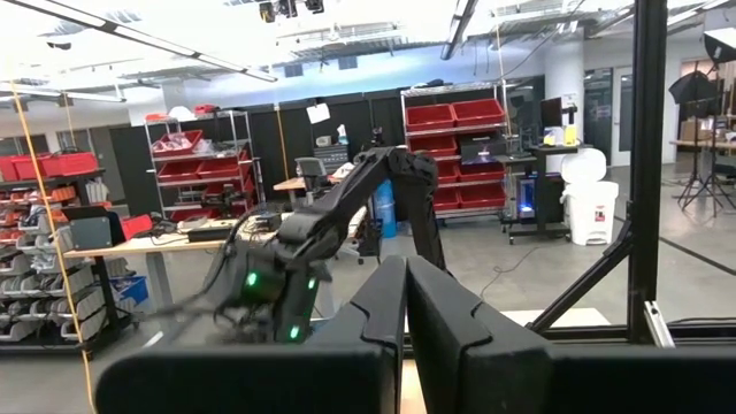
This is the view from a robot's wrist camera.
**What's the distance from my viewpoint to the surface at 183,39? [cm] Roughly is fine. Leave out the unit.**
419

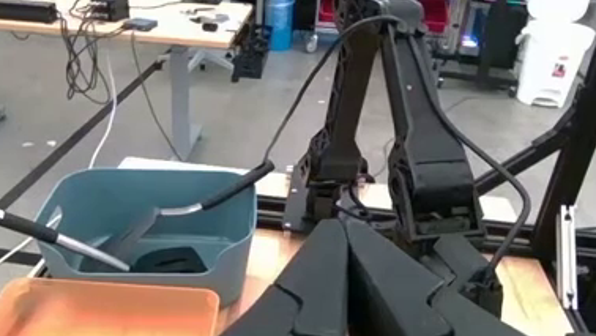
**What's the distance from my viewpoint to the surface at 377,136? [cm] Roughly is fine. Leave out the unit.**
325

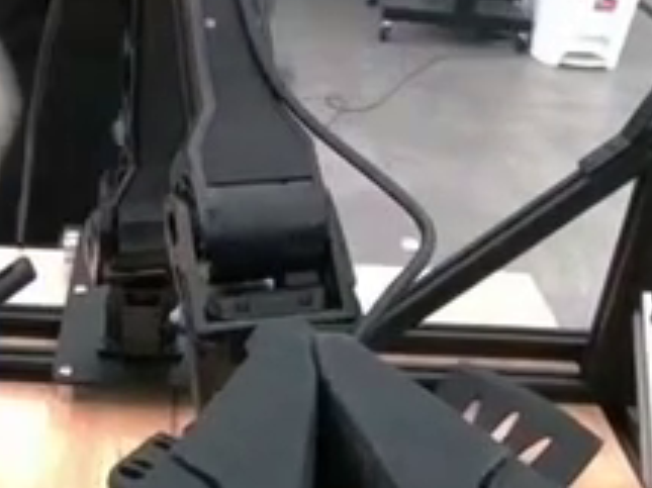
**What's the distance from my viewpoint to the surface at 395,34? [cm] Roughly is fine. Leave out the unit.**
409

